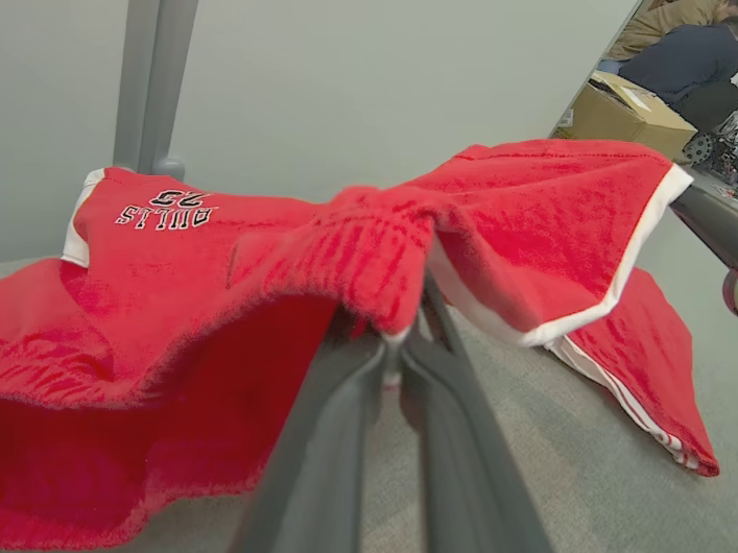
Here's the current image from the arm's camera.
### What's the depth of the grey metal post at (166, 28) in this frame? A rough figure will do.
51 centimeters.

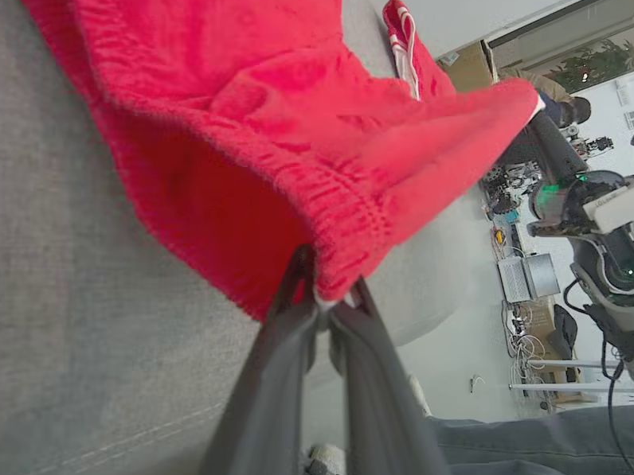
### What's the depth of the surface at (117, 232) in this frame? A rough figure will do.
13 centimeters.

